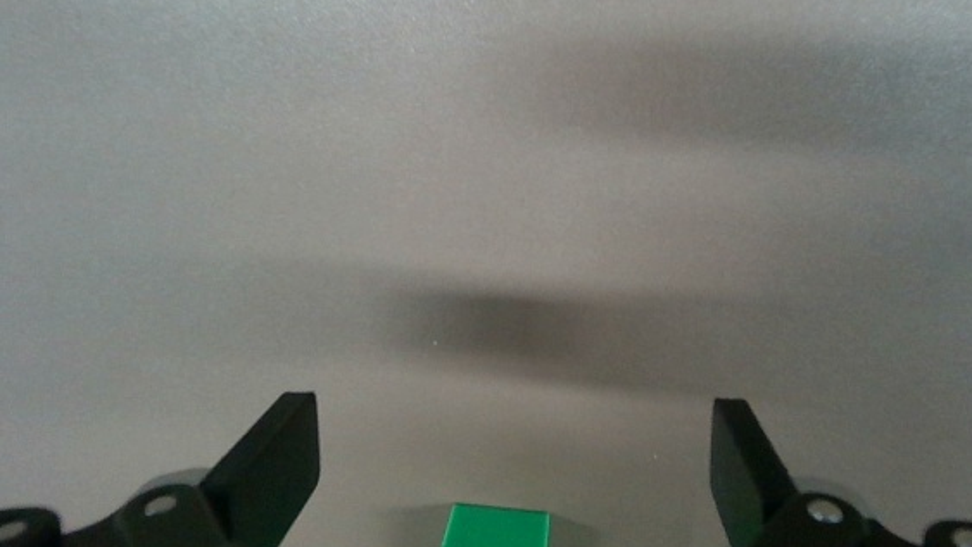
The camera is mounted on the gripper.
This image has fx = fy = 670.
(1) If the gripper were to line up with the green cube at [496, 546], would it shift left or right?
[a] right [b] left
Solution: b
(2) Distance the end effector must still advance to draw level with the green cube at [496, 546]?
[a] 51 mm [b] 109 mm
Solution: a
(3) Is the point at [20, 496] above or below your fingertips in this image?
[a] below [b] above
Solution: a
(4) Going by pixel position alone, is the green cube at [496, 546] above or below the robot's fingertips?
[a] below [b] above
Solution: a
